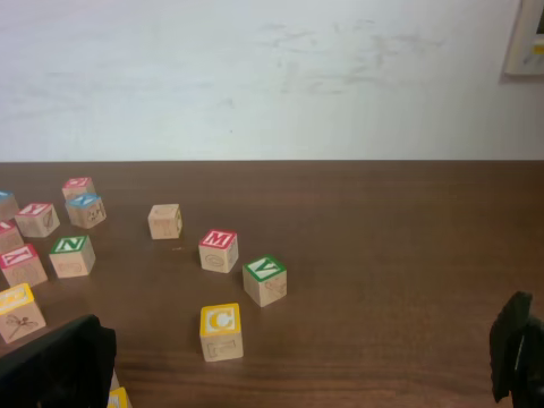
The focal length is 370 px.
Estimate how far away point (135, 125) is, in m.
0.599
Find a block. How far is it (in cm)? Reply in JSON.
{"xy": [222, 346], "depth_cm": 28.1}
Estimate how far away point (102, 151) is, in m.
0.622
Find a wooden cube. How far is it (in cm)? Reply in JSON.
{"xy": [16, 315], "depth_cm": 30.0}
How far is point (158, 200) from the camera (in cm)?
51.7
